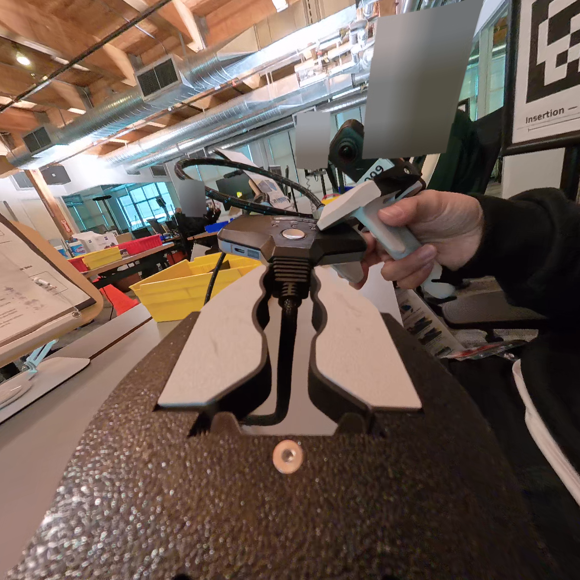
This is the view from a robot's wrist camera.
Q: Judging by depth only, is pixel column 541, row 392 nearer to the viewer than pixel column 181, row 3?
A: Yes.
Q: I'd like the distance from the camera to pixel column 497, row 227. No need to be exact.
A: 0.2 meters.
Q: Between pixel column 344, row 214 and pixel column 266, row 57, which is further from where the shot was taken?
A: Pixel column 266, row 57.
Q: Distance of pixel column 162, row 113 relative to pixel column 74, row 12? No need to be exact.
A: 1.9 meters.
Q: Estimate the real-world distance between pixel column 266, row 57 and pixel column 344, row 214. No need to be exact.
A: 4.2 meters.
